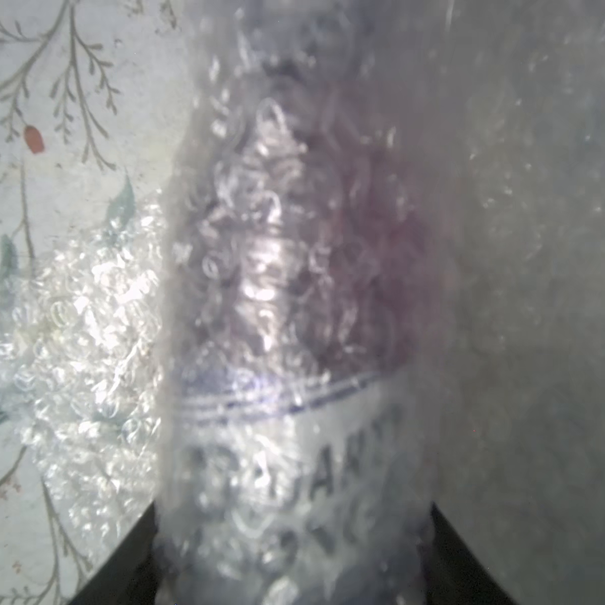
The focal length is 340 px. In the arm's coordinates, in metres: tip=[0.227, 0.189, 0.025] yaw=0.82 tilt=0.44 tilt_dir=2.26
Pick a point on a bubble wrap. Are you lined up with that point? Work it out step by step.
Bubble wrap: pixel (66, 324)
Spot straight below the gripper: (295, 458)
Gap right in the image ≈ -0.074 m
Gap up in the image ≈ 0.041 m
Image right, in the arm's axes = (cos(yaw), sin(yaw)) = (cos(0.82), sin(0.82)) = (0.682, 0.731)
Image up, in the arm's axes = (-sin(yaw), cos(yaw)) = (-0.731, 0.682)
Move = gap right × image right + gap up × image up = -0.074 × (0.682, 0.731) + 0.041 × (-0.731, 0.682) = (-0.080, -0.026) m
Goal = tip + move = (0.227, 0.189) + (-0.080, -0.026) = (0.147, 0.163) m
Distance to move = √((-0.080)² + (-0.026)²) = 0.084 m
Lined up (within 0.02 m)? 0.084 ≥ 0.02, so no
